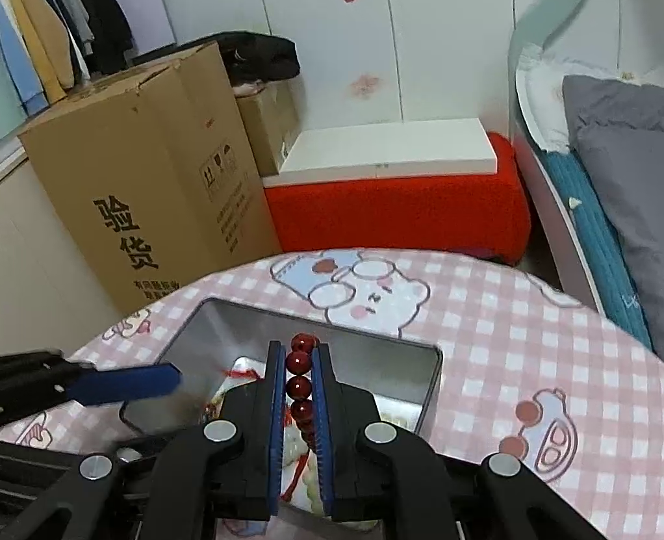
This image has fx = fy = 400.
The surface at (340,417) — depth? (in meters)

approximately 0.088 meters

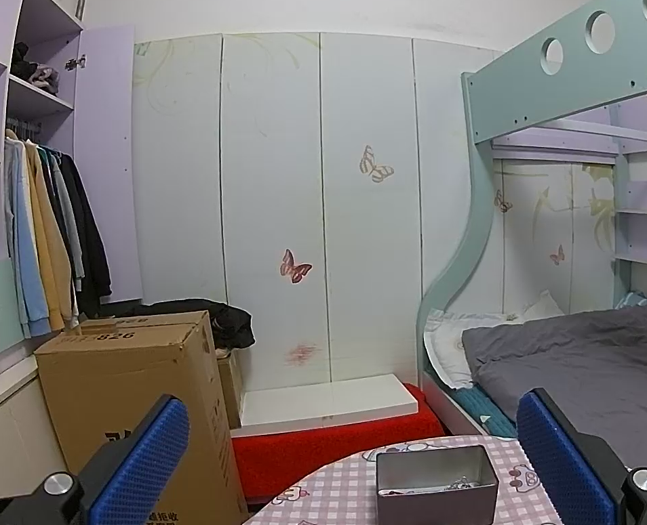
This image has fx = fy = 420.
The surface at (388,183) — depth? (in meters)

approximately 1.629 meters

